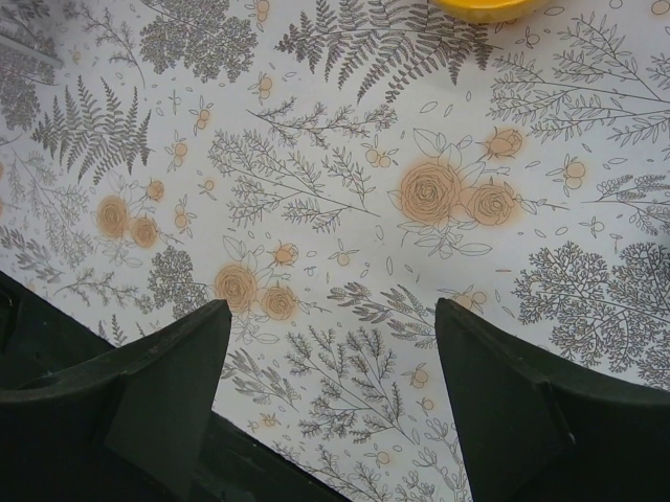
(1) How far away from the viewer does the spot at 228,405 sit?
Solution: About 34.4 cm.
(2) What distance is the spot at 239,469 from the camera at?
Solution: 34.5 cm, roughly.
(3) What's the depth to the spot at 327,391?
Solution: 31.2 cm or so.
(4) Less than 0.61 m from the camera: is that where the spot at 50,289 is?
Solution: Yes.
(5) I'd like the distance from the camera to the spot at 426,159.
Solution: It's about 27.7 cm away.
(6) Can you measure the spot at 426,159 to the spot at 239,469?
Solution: About 29.2 cm, straight-line.
